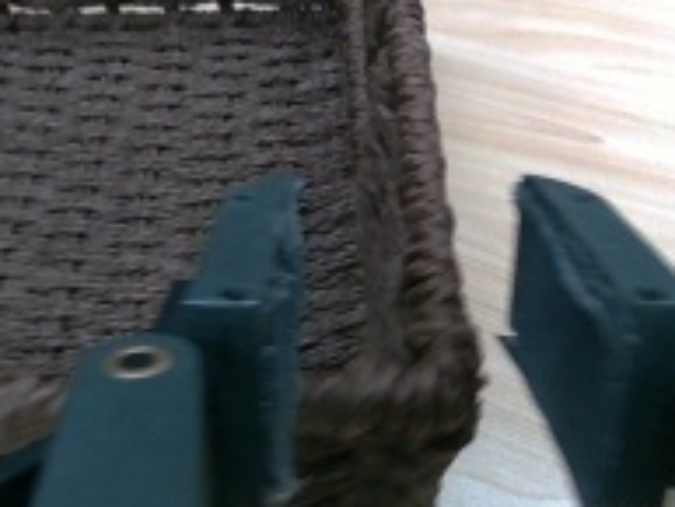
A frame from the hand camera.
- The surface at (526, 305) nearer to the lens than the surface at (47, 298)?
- yes
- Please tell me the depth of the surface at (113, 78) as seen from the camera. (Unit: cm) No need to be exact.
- The camera is 31 centimeters from the surface at (113, 78).
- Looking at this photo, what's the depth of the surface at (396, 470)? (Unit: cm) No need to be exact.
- Around 10 centimeters.
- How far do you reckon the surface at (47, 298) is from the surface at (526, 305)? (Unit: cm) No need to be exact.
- That's roughly 20 centimeters.
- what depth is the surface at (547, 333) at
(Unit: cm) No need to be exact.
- It's roughly 9 centimeters from the lens.
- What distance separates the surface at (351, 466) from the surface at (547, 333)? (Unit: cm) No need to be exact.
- roughly 3 centimeters
